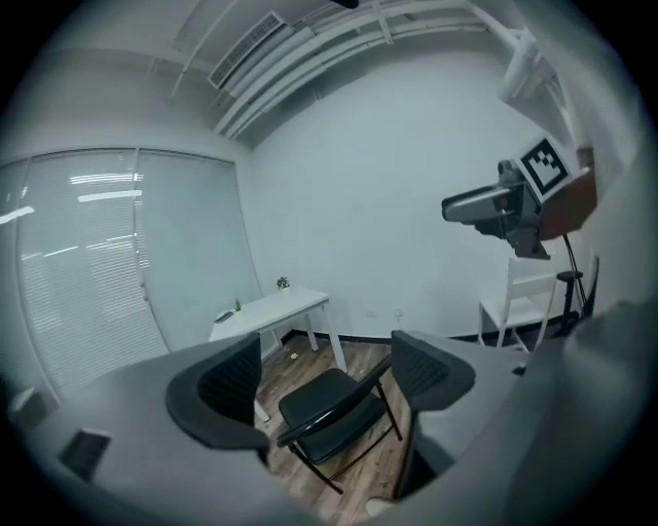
Looking through the camera, point 241,304 is about 1.51 meters away.
Comparing point 349,329 and point 360,160, the smaller distance from the camera belongs to point 360,160.
Point 282,253 is at a depth of 1.85 meters.
The range from the camera to point 355,250 is 1.40 meters.
The camera sees point 366,367 at a depth of 1.21 meters.
